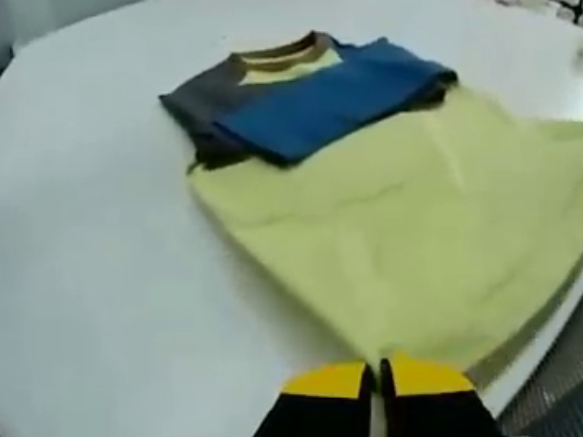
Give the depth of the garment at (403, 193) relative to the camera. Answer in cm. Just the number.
24.1
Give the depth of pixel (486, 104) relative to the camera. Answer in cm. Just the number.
34.7
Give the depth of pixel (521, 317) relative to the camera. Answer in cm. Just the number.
16.1
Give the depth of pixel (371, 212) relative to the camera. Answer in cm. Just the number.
22.5
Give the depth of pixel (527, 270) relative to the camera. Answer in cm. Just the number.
18.1
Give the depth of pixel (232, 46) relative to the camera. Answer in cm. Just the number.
48.9
